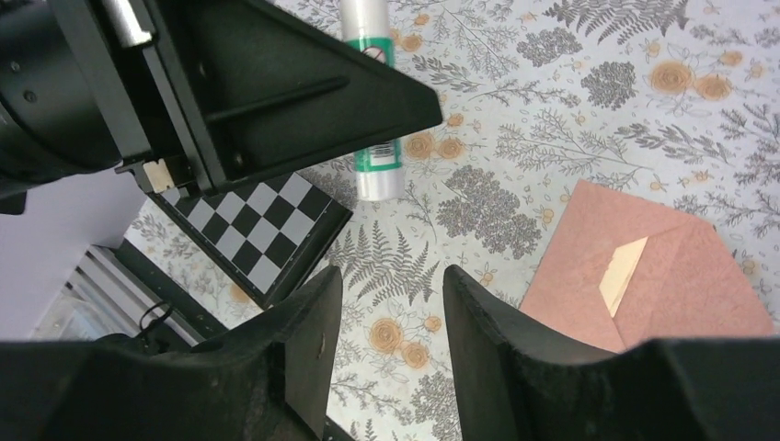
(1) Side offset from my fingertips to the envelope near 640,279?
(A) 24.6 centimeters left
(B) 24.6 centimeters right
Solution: (B)
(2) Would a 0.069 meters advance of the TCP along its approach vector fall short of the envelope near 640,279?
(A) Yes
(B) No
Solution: (A)
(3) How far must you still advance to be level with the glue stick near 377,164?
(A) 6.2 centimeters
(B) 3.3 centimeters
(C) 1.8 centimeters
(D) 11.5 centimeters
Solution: (B)
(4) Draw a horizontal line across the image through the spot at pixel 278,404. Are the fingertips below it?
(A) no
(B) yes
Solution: (A)
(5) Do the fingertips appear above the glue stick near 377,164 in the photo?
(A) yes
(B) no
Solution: (B)
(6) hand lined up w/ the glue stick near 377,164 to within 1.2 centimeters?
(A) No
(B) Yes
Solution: (A)
